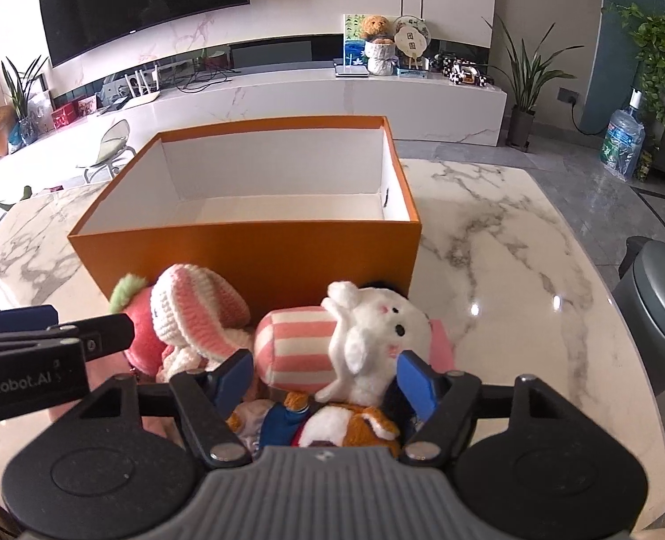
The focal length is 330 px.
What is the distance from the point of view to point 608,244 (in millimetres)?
970

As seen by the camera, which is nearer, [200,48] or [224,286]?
[224,286]

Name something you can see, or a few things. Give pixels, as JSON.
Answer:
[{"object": "water bottle", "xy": [622, 142]}, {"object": "grey bin", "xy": [655, 306]}]

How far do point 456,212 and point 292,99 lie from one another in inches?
46.27

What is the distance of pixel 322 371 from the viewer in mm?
180

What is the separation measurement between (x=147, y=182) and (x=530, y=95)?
1.716 metres

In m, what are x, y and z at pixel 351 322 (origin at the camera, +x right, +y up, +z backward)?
(0.011, -0.030, -0.188)

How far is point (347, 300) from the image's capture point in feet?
0.645

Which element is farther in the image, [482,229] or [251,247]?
[482,229]

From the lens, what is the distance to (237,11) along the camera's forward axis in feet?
3.837

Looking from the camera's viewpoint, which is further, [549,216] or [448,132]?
[448,132]

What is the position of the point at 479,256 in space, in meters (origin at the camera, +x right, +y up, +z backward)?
(0.168, 0.016, -0.353)

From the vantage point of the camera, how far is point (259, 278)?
0.263m

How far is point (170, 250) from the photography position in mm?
235

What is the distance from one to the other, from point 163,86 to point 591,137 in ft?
8.553

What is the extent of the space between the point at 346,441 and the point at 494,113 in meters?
1.633

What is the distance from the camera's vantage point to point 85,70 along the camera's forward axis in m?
1.226

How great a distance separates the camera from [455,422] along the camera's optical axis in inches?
2.66
